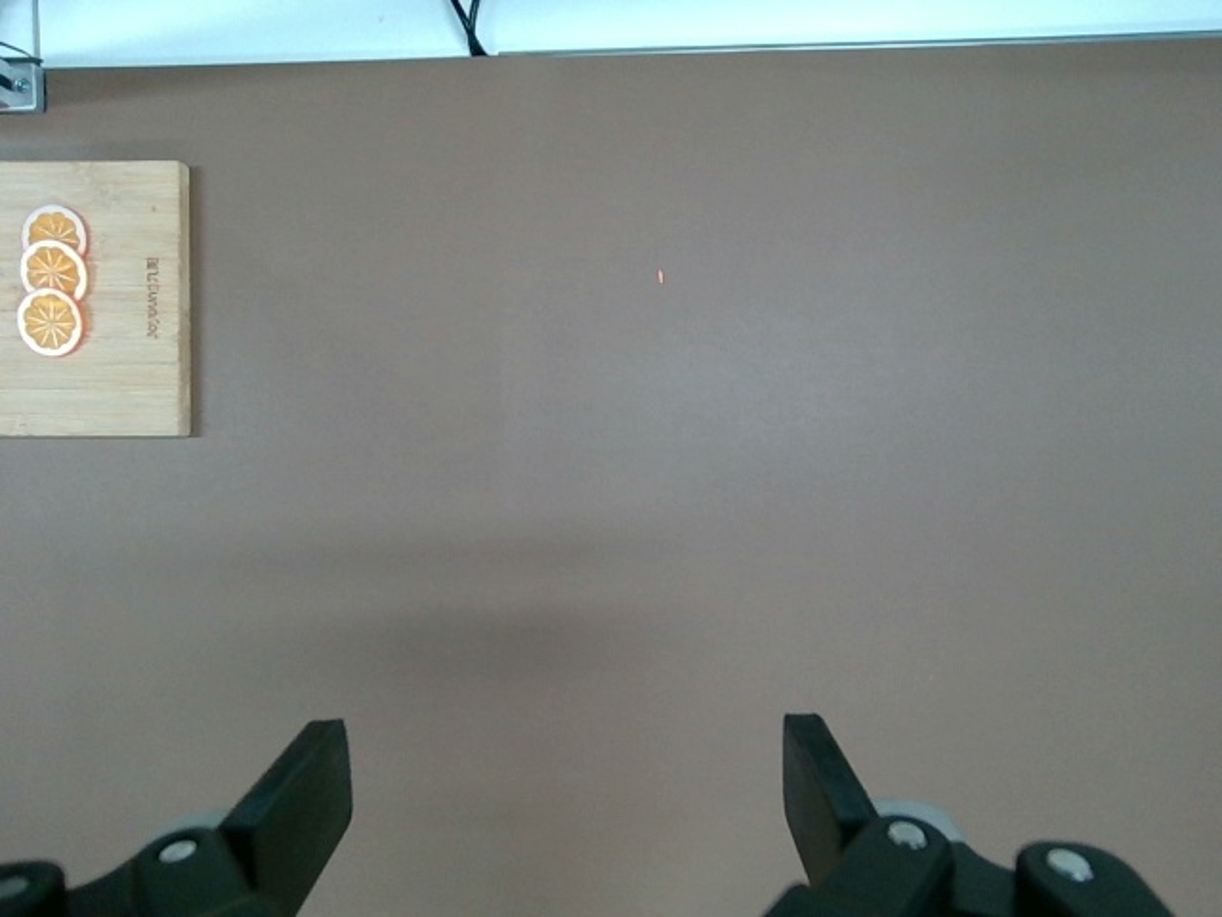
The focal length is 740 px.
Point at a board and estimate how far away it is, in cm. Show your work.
Location: (125, 381)
Edges: (95, 163), (95, 434)
Apparent span = 434 − 163 = 271 px
Real span ≈ 23.4 cm
Distance from the camera = focal length × real span ÷ apparent span = 740 × 23.4 ÷ 271 = 63.9 cm
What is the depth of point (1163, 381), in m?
0.615
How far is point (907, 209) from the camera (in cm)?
62.1
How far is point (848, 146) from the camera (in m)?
0.622
